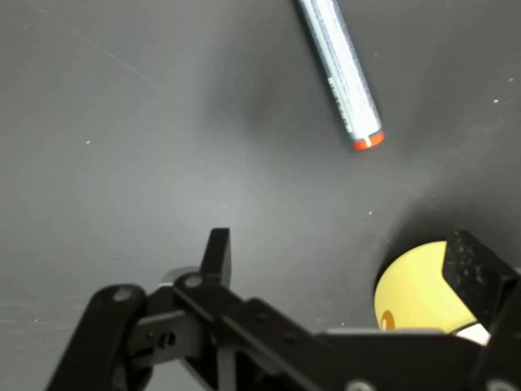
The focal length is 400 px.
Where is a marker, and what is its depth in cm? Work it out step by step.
Pixel: (324, 22)
Edge pixels: (326, 76), (359, 64)
Apparent size = sqrt((359 - 326)^2 + (76 - 64)^2) = 35 px
Real size: about 1.8 cm
Distance from the camera = focal length * real size / apparent size = 400 * 1.8 / 35 = 20.6 cm
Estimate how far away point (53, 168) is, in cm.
25.2
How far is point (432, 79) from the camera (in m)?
0.23
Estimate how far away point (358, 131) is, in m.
0.22
